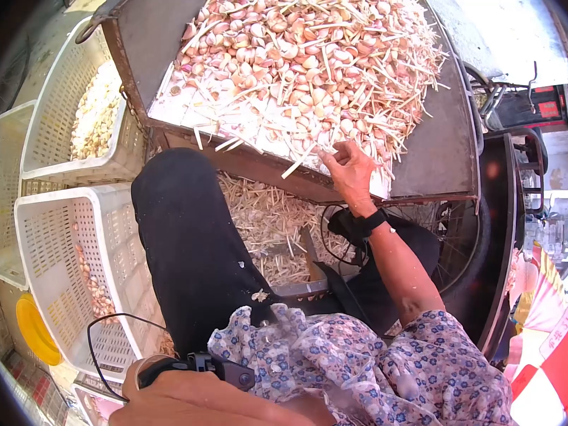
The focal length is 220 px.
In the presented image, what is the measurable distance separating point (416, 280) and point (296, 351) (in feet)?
0.694

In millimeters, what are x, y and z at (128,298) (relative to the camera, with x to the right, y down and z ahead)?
(-370, 192, 386)

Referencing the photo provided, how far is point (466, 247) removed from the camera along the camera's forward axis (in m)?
0.531

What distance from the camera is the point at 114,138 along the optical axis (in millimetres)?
320

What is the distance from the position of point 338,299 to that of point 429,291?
0.562 ft

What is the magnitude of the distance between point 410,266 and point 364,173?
16.4 cm

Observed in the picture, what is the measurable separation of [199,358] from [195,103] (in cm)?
36.8

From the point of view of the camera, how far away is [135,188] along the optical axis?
237 millimetres

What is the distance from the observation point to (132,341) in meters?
0.337

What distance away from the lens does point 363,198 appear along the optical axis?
0.331 meters

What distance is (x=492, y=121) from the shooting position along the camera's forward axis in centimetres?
380.4

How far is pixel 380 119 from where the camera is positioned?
43.6 cm

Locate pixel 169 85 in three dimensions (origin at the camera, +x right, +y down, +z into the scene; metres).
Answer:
(-0.207, -0.227, 0.299)

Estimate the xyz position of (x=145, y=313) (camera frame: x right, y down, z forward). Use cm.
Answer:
(-38.9, 27.0, 46.6)

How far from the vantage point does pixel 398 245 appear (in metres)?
0.302

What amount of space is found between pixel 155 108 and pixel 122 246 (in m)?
0.311

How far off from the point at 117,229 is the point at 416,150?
28.58 inches

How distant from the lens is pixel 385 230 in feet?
1.031
